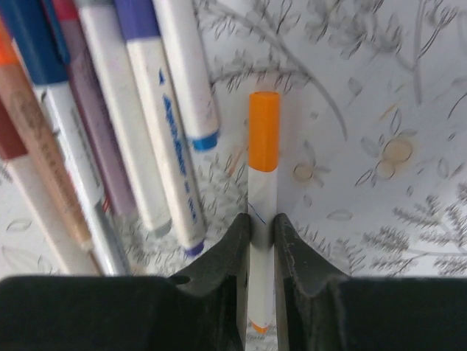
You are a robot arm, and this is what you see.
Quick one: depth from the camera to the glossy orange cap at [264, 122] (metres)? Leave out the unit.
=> 0.122
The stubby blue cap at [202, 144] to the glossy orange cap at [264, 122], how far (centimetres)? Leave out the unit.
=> 2.5
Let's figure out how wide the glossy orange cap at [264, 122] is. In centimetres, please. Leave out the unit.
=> 1.2
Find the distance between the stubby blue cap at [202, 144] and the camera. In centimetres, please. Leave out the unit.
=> 12.5
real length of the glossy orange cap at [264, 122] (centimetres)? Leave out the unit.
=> 3.1
